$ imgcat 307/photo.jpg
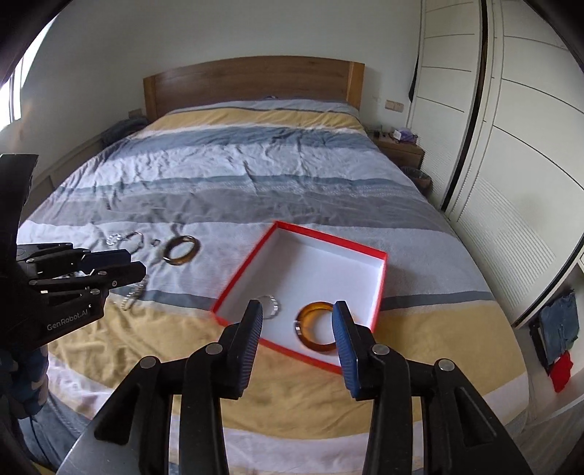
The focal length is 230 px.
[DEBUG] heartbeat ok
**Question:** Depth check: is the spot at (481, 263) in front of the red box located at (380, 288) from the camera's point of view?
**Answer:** nope

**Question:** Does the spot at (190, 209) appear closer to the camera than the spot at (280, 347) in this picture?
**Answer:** nope

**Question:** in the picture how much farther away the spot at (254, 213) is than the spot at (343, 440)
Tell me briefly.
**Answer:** Looks like 30.6 cm.

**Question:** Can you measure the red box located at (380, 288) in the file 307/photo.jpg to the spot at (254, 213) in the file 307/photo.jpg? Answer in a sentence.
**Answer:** My estimate is 31.3 cm.

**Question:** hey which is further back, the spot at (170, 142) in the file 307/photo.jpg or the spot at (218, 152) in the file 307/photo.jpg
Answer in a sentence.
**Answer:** I'd go with the spot at (170, 142) in the file 307/photo.jpg.

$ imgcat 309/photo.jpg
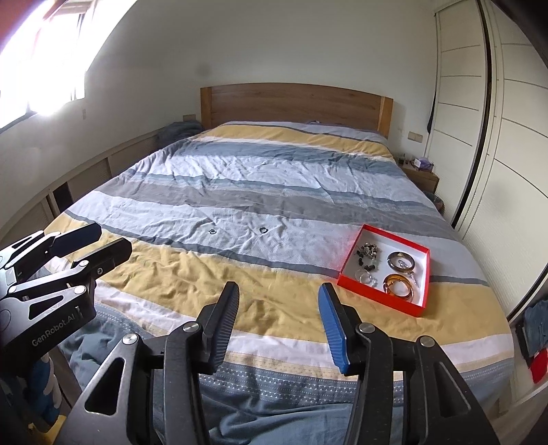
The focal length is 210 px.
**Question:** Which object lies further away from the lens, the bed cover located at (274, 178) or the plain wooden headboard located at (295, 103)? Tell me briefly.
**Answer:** The plain wooden headboard, by depth.

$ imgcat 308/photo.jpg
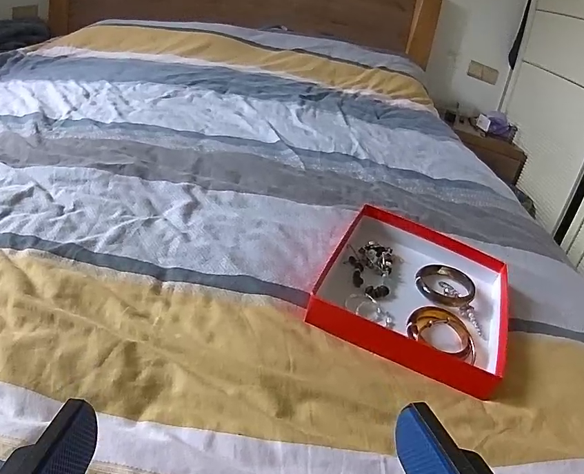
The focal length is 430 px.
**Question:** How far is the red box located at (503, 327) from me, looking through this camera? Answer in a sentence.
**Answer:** The camera is 40.8 cm from the red box located at (503, 327).

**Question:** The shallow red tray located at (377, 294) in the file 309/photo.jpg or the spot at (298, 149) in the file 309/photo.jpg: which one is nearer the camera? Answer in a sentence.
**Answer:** It looks like the shallow red tray located at (377, 294) in the file 309/photo.jpg is nearer.

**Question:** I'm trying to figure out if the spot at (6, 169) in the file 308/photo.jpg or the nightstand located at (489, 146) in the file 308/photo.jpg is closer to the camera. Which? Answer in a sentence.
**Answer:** I'd say the spot at (6, 169) in the file 308/photo.jpg.

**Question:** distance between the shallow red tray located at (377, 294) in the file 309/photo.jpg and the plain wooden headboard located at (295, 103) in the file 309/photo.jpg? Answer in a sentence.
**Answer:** They're about 183.8 cm apart.

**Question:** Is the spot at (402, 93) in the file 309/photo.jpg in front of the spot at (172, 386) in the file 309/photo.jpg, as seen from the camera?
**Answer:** nope

